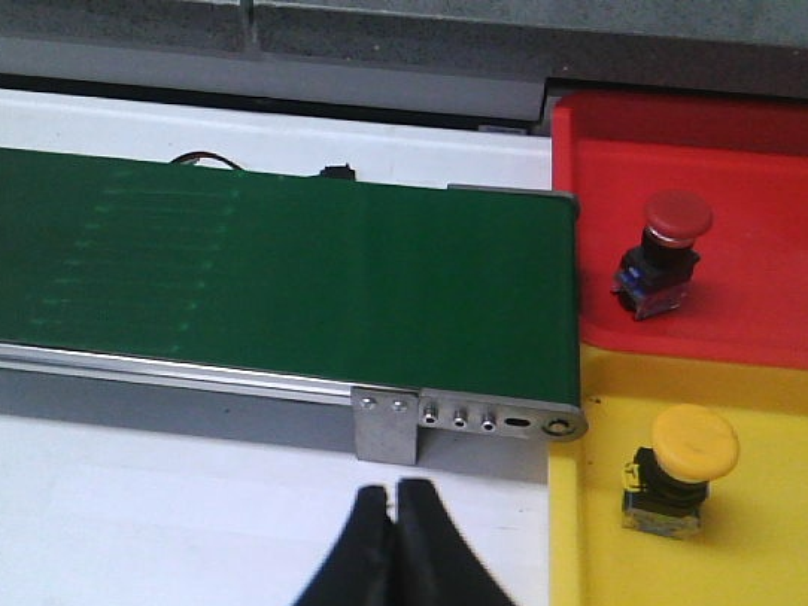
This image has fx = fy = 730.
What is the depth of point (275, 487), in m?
0.396
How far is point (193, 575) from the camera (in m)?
0.366
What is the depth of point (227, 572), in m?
0.367
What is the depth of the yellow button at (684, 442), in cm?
30.9
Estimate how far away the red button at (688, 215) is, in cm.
39.3
